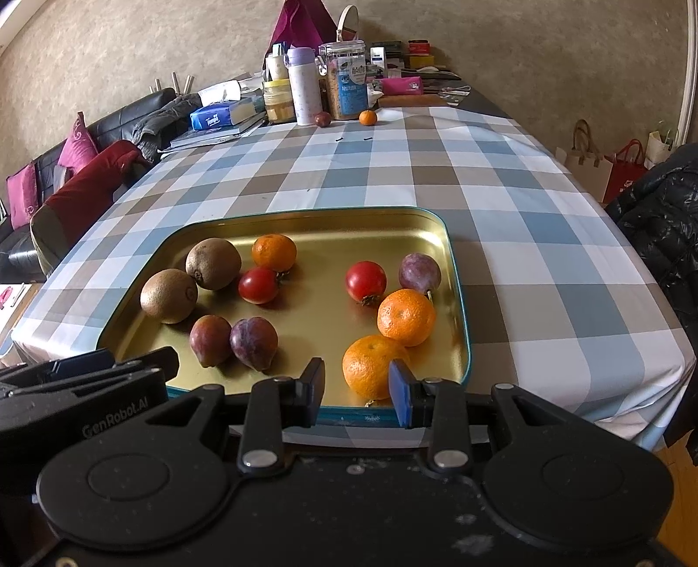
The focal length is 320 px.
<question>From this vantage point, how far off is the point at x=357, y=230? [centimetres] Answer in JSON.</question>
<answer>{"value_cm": 33.1}</answer>
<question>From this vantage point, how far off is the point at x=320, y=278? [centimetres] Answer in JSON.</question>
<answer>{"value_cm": 29.8}</answer>
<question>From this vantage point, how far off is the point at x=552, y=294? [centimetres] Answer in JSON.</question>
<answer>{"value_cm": 25.7}</answer>
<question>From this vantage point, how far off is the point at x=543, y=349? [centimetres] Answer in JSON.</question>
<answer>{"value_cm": 21.9}</answer>
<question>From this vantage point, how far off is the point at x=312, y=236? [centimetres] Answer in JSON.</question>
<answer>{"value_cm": 33.6}</answer>
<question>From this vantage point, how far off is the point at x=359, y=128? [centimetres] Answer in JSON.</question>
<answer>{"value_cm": 61.9}</answer>
